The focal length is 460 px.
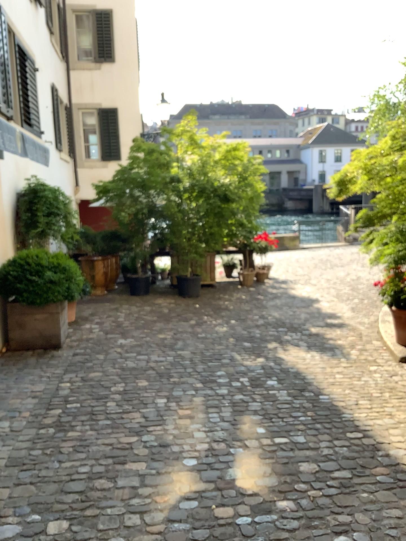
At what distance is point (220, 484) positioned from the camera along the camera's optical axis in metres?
2.53

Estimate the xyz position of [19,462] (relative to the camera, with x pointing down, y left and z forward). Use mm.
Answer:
(1179, 1123, 2777)

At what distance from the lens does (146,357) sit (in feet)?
16.0

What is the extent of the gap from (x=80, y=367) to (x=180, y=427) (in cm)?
165

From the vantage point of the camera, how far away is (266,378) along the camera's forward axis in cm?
423

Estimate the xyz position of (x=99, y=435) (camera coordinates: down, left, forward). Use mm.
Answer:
(1130, 709, 3100)

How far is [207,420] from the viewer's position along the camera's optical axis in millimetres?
3340

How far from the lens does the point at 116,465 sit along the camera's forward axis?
273 centimetres

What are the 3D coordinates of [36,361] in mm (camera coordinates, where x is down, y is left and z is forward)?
(951, 1725, 4695)

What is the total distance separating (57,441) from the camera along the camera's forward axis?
3.02m

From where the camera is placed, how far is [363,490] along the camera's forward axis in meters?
2.48

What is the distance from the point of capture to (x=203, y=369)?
4.47 metres

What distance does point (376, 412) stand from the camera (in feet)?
11.5

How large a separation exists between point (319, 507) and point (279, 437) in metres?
0.75

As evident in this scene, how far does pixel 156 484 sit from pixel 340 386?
208 centimetres
